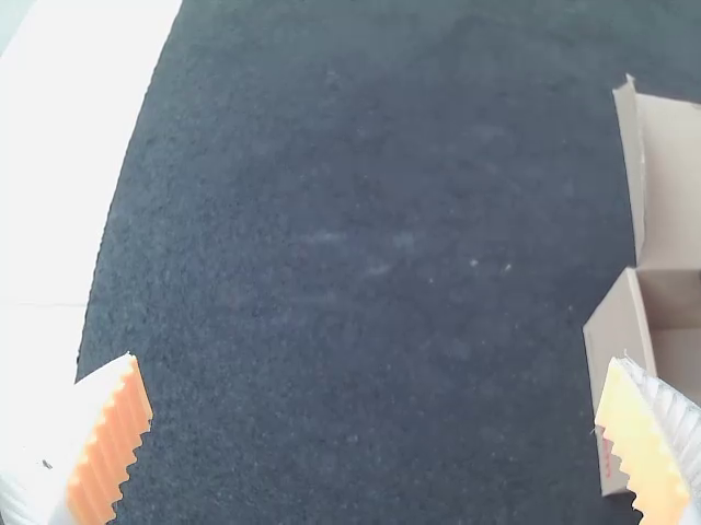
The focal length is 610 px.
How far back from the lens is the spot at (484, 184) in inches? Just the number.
18.9
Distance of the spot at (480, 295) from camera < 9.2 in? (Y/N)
N
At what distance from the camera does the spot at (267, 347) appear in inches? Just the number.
15.7
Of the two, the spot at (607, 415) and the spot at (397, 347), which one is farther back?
spot at (397, 347)
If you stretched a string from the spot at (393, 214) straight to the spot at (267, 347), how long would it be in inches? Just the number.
5.6
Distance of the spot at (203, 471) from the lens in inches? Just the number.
13.9
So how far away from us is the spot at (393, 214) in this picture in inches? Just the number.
18.1
